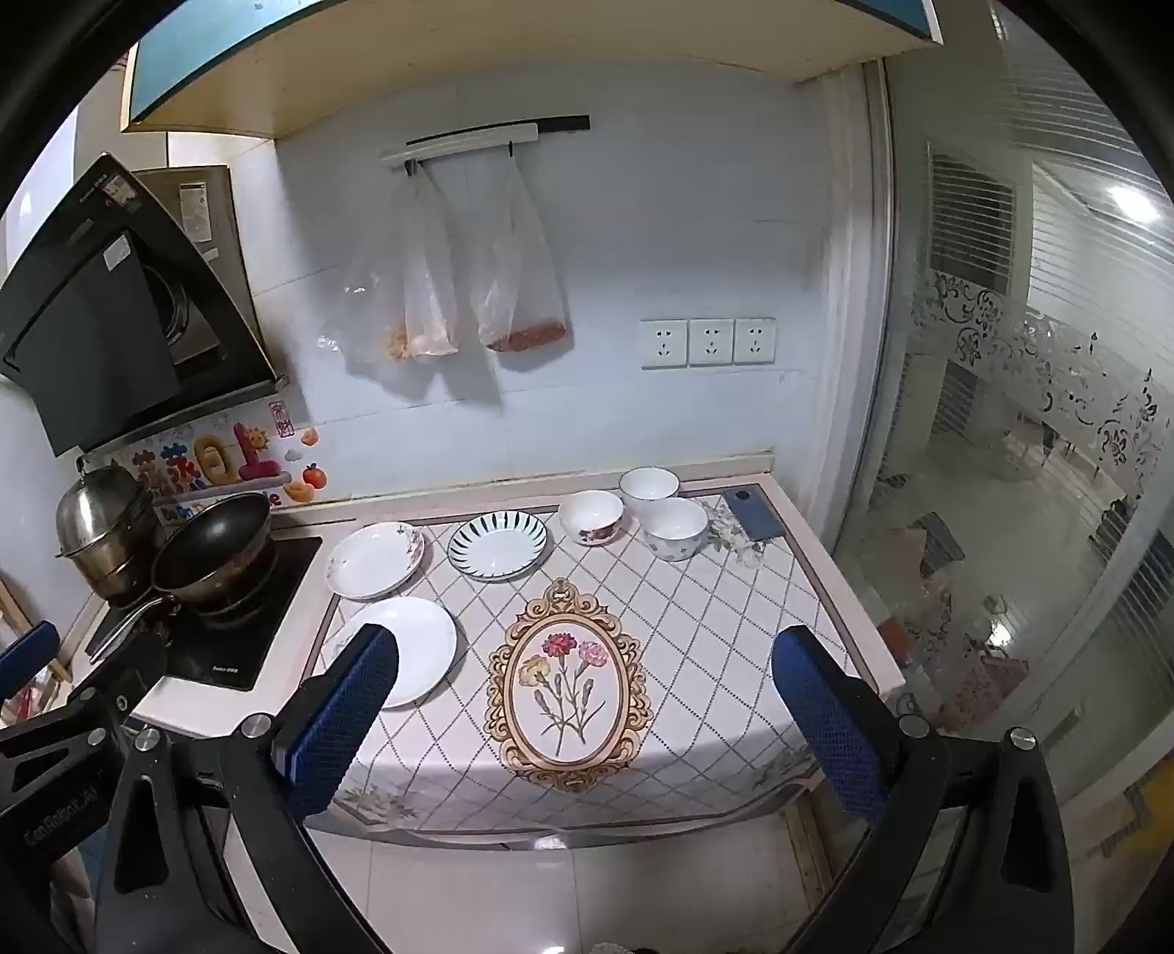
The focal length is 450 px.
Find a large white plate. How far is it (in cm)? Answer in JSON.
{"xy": [376, 558], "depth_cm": 84.7}
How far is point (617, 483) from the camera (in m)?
0.973
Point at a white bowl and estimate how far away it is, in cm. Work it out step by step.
Location: (674, 525)
Edge pixels: (642, 529), (707, 529)
Apparent span = 707 - 642 = 65 px
Actual span ≈ 11.9 cm
Distance from the camera = focal length · actual span / apparent span = 450 · 11.9 / 65 = 82.4 cm
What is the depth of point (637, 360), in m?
0.840
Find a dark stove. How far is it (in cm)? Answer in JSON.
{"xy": [226, 657], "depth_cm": 61.2}
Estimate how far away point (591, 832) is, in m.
0.657
